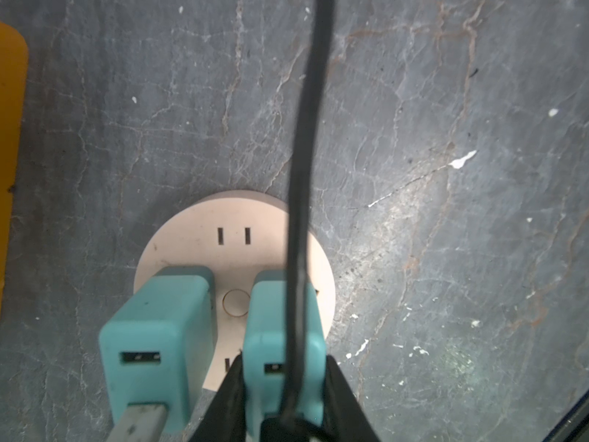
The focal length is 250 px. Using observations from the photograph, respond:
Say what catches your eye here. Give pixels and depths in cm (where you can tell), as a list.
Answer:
- black cable (302, 192)
- teal plug (267, 329)
- disc (240, 214): 11.3 cm

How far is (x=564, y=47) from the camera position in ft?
0.46

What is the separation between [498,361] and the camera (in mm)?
179

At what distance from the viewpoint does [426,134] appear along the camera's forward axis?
14.2 cm

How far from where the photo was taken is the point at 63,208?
0.13 meters

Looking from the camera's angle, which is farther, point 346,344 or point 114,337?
point 346,344

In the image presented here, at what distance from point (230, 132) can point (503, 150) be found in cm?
15.6

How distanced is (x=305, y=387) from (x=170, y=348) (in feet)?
0.14

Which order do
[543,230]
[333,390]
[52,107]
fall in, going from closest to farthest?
[333,390] → [52,107] → [543,230]

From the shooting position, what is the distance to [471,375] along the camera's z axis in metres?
0.18

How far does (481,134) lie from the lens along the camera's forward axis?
0.14 meters

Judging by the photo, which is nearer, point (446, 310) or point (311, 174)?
point (311, 174)

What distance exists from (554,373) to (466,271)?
11.1cm

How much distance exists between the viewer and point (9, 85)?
0.371 feet

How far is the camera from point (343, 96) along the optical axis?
0.440ft

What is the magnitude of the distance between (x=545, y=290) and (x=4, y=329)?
34.6 centimetres

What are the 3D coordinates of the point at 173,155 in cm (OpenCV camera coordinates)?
(-6.6, -3.3, 13.2)

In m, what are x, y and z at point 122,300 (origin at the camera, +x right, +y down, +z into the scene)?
(-0.105, 0.046, 0.146)
